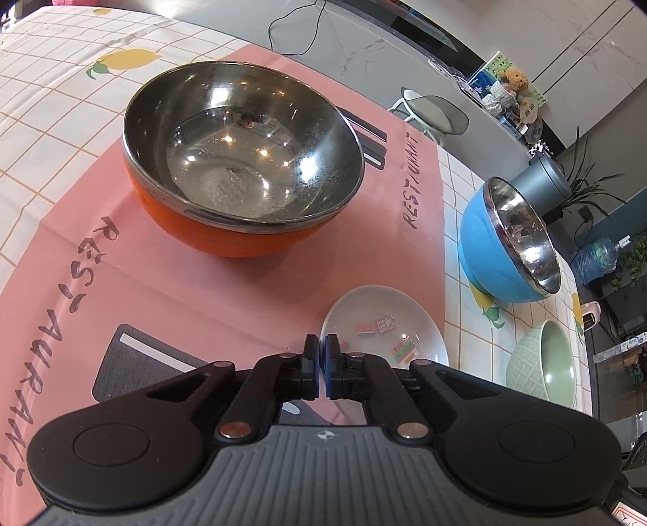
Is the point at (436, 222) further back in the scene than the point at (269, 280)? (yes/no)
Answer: yes
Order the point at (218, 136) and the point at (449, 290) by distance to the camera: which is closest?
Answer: point at (218, 136)
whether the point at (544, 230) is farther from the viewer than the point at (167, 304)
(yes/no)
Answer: yes
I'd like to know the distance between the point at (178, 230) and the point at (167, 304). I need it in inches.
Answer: 2.0
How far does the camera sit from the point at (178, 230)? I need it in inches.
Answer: 4.5
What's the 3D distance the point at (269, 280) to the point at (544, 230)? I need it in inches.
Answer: 11.4
